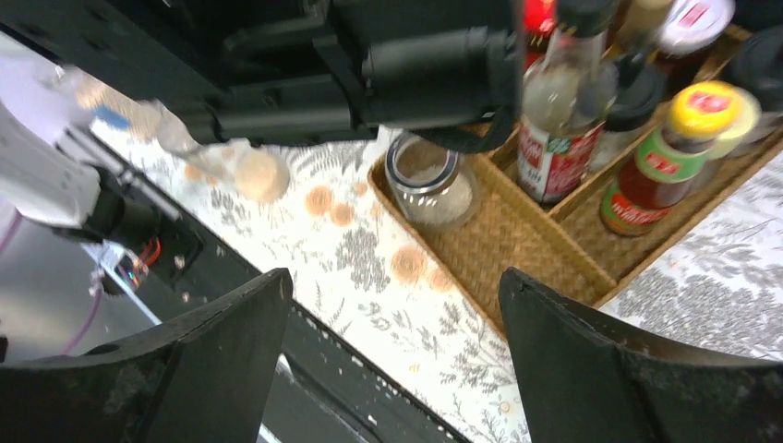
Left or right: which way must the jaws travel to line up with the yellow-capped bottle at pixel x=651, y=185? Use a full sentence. Measured against the claw, the yellow-capped bottle at pixel x=651, y=185 lies right.
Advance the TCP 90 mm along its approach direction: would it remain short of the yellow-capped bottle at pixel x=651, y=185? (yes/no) yes
